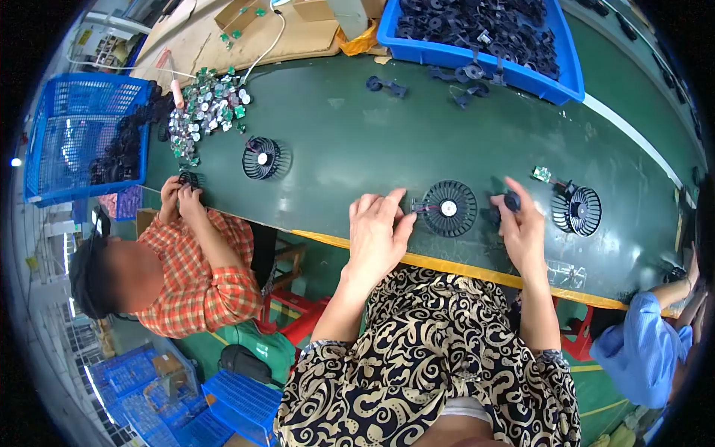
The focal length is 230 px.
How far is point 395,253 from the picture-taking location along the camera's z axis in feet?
1.01

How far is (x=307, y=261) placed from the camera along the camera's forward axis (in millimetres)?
1245

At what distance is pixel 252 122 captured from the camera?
451 millimetres

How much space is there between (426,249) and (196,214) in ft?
1.73

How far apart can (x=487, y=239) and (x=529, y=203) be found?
0.10 m

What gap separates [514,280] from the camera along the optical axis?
0.33 m

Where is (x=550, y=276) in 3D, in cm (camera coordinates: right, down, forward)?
(35.4, 9.4, 30.4)

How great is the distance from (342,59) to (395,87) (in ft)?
0.45

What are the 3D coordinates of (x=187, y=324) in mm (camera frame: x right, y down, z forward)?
(-407, 235, 397)

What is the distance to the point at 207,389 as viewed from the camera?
1105mm

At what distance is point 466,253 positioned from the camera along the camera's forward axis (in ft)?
1.16

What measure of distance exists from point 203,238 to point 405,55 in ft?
1.93

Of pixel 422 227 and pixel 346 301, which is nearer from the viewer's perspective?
pixel 346 301

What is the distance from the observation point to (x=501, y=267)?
0.34 m

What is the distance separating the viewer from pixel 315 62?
1.296 ft

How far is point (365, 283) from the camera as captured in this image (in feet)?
1.01

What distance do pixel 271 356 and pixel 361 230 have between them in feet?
2.41

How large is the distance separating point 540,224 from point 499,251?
0.329 feet

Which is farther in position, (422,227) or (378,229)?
(422,227)

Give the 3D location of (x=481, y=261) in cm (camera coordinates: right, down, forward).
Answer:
(21.1, 6.3, 34.8)
